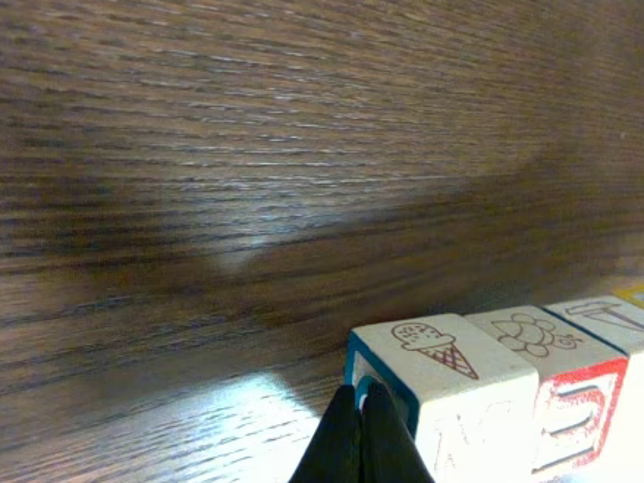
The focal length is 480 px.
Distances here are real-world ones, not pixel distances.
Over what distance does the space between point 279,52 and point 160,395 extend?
0.065 m

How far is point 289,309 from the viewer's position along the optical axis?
100 mm

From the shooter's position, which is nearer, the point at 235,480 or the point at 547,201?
the point at 235,480

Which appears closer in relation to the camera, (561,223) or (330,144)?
(330,144)

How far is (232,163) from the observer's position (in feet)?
0.278

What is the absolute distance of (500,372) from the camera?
9.3 cm

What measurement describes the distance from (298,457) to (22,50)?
0.096 meters

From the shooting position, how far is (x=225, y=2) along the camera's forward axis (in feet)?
0.250

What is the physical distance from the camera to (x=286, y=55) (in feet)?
0.275

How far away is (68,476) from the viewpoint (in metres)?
0.085

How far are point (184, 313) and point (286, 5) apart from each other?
0.185 feet

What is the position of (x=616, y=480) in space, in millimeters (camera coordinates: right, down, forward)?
(177, 144, 268)

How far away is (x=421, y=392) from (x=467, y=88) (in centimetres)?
7.0

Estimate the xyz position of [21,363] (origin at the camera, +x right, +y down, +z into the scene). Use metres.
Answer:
(-0.045, 0.018, 0.076)

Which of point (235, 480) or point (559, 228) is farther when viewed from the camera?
point (559, 228)

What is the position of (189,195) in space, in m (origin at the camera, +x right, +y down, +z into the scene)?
(-0.022, -0.008, 0.082)

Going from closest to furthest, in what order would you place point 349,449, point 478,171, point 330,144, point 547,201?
point 349,449 < point 330,144 < point 478,171 < point 547,201

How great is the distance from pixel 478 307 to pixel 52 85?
0.115 meters

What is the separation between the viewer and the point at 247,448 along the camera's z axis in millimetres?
104

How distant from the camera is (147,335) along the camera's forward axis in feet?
0.278

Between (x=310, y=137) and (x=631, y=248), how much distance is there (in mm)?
163

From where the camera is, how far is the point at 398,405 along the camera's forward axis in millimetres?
90

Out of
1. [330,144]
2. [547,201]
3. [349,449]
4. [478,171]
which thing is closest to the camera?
[349,449]
